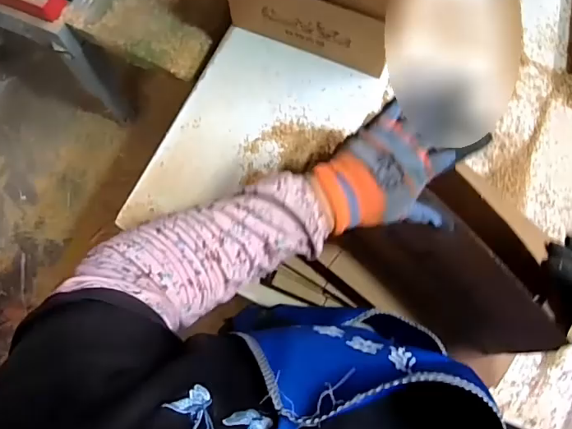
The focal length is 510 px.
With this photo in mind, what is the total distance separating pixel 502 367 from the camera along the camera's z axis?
64.1cm

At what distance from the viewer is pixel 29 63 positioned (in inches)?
65.52

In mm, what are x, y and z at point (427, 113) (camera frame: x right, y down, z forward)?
(271, -178, 907)

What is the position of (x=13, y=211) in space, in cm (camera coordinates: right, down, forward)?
(-89.6, 0.7, 150.1)

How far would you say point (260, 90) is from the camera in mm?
871

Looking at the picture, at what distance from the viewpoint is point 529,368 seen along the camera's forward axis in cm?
75.2

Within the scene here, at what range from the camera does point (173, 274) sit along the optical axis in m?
0.405

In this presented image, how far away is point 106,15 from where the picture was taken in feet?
3.252

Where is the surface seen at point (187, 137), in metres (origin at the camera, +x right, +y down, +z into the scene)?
(-0.169, -0.132, 0.851)

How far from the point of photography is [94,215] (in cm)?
150.3

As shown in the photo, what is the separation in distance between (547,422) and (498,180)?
42.6 centimetres

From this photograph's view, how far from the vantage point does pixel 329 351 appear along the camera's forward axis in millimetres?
355

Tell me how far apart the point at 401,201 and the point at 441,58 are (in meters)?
0.567

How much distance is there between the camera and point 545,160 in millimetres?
843

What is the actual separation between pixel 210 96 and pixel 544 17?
727mm

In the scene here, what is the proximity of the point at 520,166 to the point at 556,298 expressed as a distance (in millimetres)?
410

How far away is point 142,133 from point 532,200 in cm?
117.4
